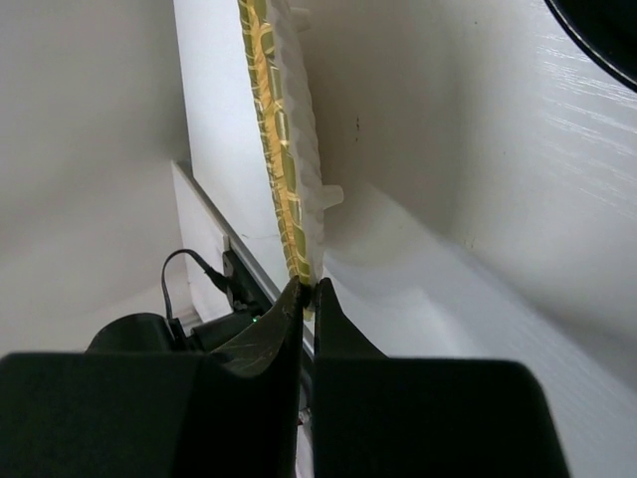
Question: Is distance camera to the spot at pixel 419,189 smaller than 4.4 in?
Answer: No

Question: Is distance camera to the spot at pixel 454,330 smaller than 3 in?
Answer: No

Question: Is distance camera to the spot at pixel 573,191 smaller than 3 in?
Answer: No

